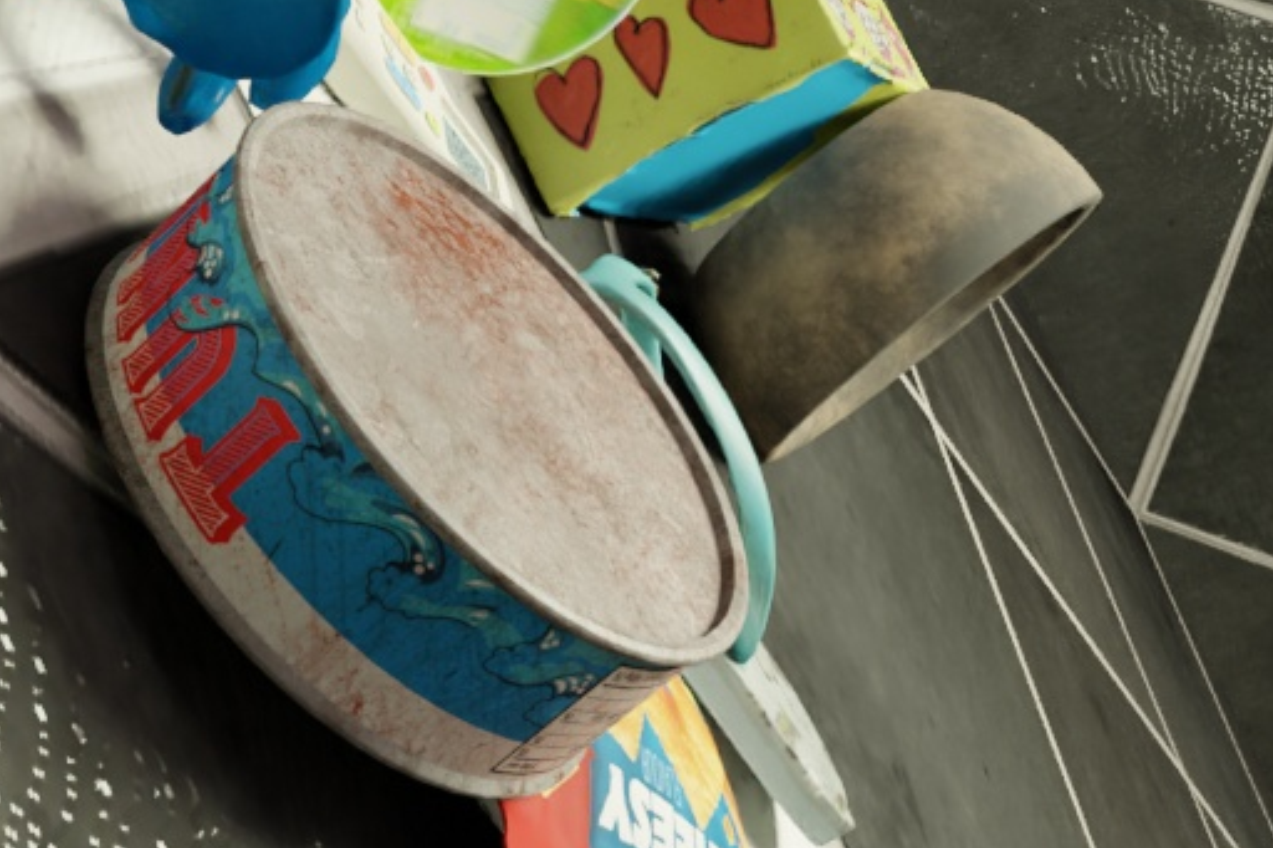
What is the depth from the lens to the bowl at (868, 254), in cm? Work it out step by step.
Edge pixels: (724, 386), (1044, 130)
True span across the line of sight ≈ 15.4 cm
Span in pixels = √((1044 - 724)² + (386 - 130)²) = 410 px
Focal length ≈ 2280 px
Distance = focal length × true span / span in pixels = 2280 × 15.4 / 410 = 85.6 cm
